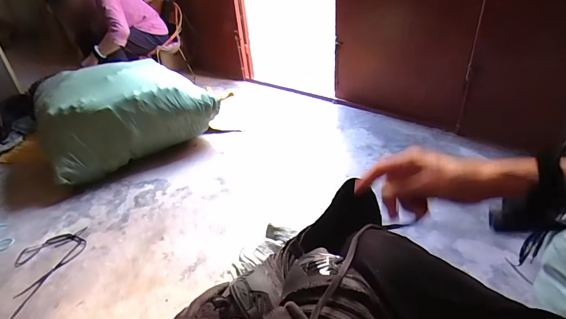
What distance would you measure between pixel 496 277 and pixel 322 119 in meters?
1.129

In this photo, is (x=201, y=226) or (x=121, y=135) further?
(x=121, y=135)

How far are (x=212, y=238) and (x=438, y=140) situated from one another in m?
1.163

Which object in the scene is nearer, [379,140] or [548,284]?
[548,284]

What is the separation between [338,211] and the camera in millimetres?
1032

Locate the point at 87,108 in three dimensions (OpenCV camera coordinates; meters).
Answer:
(-0.778, -0.202, 1.285)

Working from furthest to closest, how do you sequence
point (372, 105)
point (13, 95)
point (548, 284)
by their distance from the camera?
1. point (13, 95)
2. point (372, 105)
3. point (548, 284)

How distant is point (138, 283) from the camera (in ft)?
3.155

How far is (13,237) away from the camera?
1.167 meters

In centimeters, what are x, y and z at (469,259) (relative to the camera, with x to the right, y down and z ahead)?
(52.7, 28.2, 91.2)

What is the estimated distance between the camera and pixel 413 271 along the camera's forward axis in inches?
16.51

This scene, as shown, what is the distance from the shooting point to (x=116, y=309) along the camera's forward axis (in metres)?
0.884

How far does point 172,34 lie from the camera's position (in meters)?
2.285

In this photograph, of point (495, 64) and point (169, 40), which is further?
point (169, 40)

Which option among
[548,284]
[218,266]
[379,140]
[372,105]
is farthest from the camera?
[372,105]

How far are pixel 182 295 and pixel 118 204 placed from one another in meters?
0.580

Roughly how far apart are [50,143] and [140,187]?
1.363 ft

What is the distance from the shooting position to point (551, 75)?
1.428 meters

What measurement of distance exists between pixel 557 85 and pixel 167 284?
1829 millimetres

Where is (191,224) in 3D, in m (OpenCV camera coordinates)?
(-0.328, 0.232, 1.164)

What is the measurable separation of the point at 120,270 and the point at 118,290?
75mm

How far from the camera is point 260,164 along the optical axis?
1.474 meters

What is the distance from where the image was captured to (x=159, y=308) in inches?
34.90
